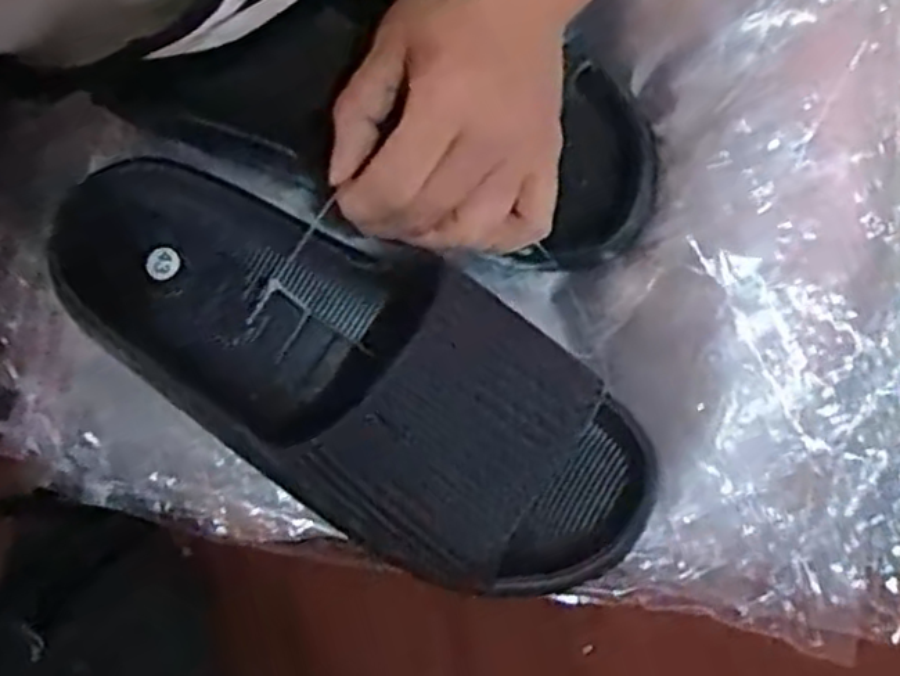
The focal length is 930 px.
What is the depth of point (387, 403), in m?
0.335
